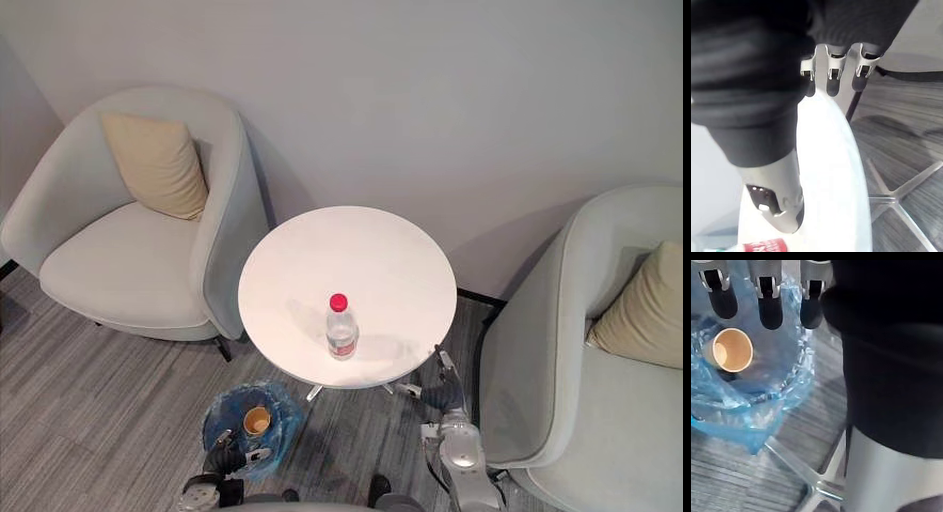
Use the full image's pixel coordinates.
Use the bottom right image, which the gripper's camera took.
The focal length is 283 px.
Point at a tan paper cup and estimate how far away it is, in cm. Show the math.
Position in the image: (731, 349)
Endpoints: (731, 328), (731, 372)
Span in the image = 372 - 328 = 44 px
True span: about 8.5 cm
Distance from the camera = focal length * true span / span in the image = 283 * 8.5 / 44 = 54.7 cm
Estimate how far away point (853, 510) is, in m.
0.080
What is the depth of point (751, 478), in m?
0.654
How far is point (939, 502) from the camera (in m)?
0.074
